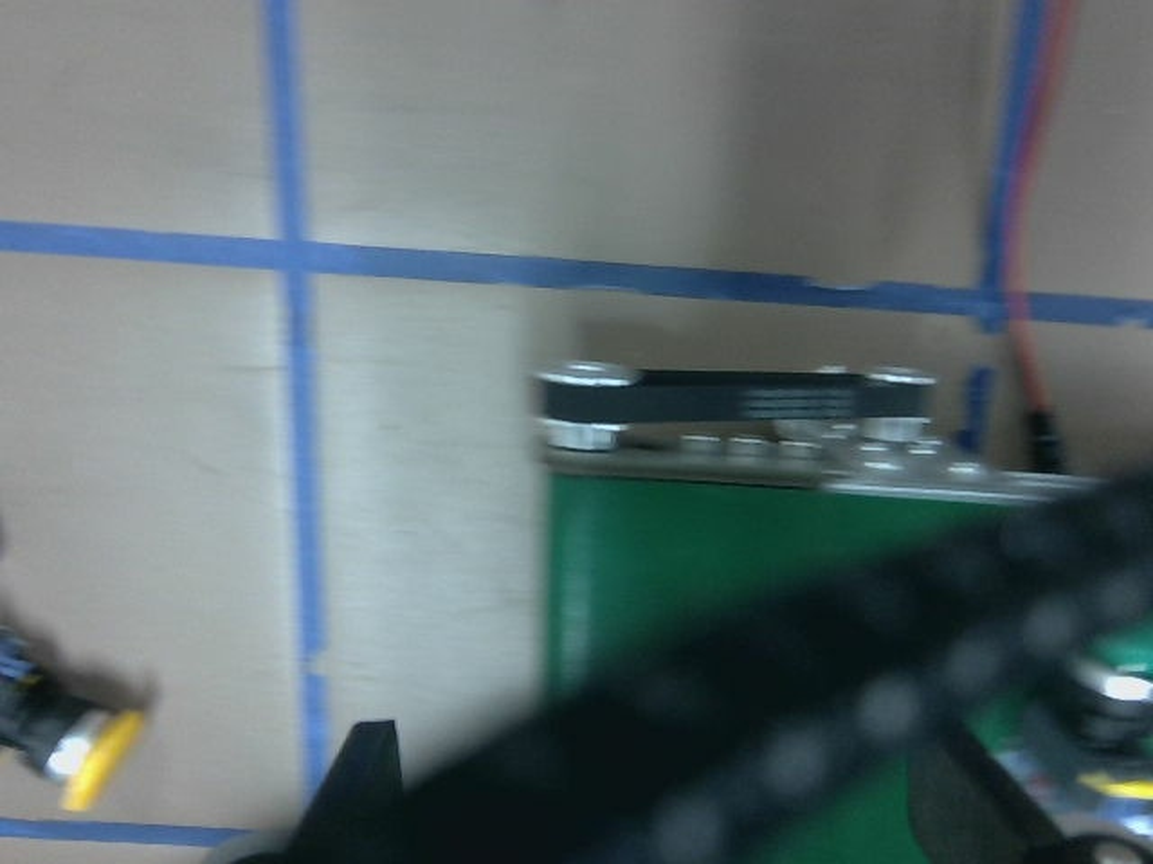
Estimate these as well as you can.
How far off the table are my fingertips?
0.152 m.

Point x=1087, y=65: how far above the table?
0.000 m.

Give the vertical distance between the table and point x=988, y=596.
0.133 m.

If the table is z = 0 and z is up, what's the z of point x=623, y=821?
0.183 m.

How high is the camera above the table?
0.291 m.

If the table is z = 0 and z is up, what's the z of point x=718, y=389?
0.059 m.

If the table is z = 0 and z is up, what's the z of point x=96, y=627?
0.000 m.

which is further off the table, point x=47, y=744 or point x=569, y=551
Point x=569, y=551.

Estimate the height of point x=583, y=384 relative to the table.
0.070 m.

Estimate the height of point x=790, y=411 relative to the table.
0.054 m.

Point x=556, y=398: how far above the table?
0.070 m.

